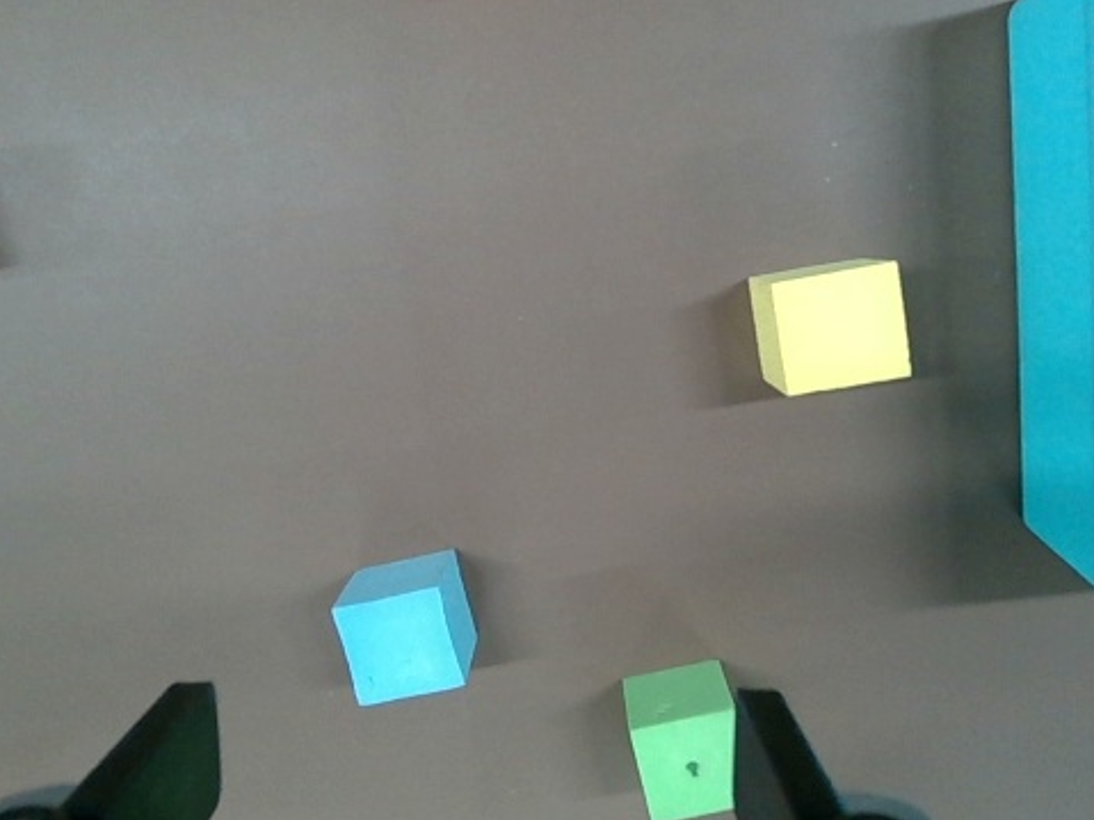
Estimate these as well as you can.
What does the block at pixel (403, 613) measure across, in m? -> 0.074 meters, roughly.
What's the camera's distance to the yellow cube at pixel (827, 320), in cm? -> Roughly 44.3 centimeters from the viewpoint.
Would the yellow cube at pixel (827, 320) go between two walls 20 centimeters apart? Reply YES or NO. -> YES
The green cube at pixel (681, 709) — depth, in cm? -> Around 49.8 centimeters.
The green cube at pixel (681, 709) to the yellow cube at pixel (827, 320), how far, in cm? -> Roughly 23.2 centimeters.
